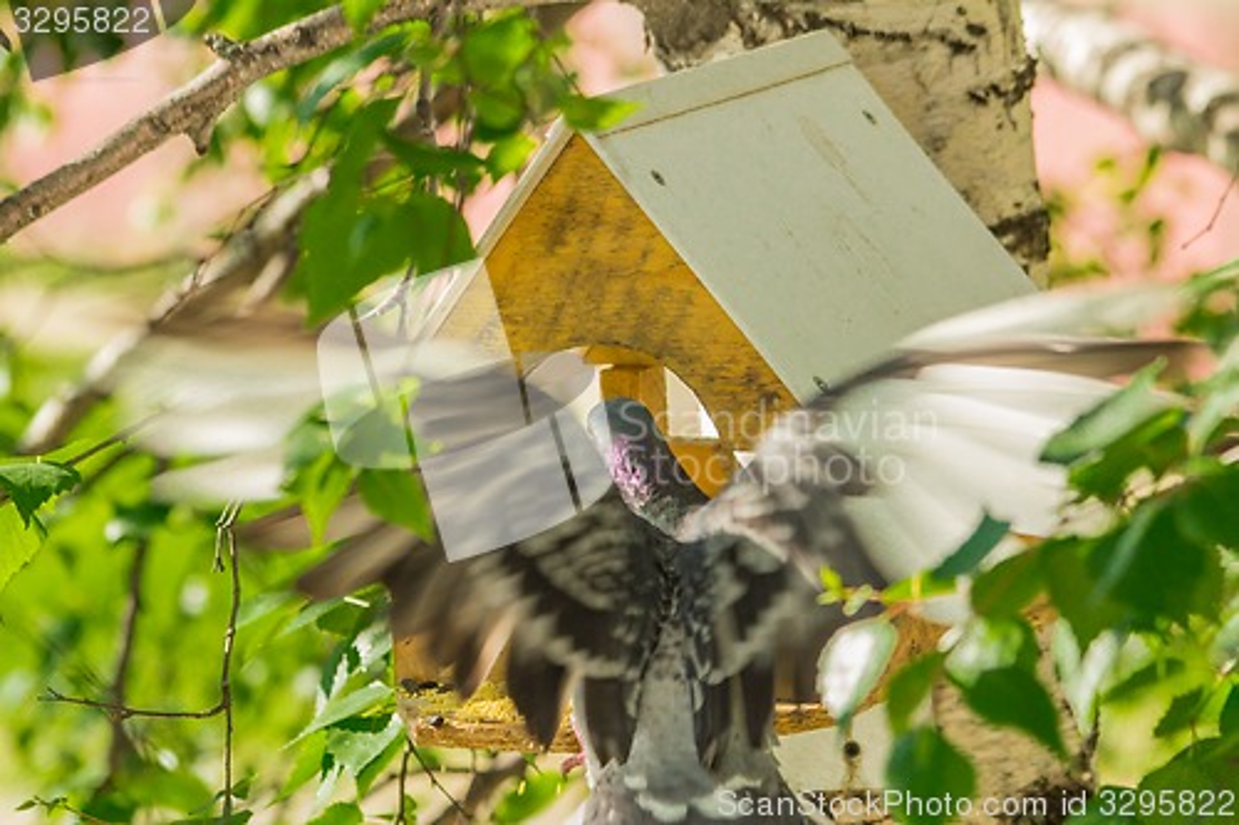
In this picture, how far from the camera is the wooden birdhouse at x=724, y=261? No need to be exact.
It's about 179 cm away.
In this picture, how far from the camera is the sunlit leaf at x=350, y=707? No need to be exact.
It's about 182 cm away.
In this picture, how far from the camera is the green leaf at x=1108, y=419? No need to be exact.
It's about 132 cm away.
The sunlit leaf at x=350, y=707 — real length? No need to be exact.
Maybe 6 cm.
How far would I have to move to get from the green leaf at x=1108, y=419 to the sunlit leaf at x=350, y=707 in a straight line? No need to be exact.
About 63 cm, straight-line.
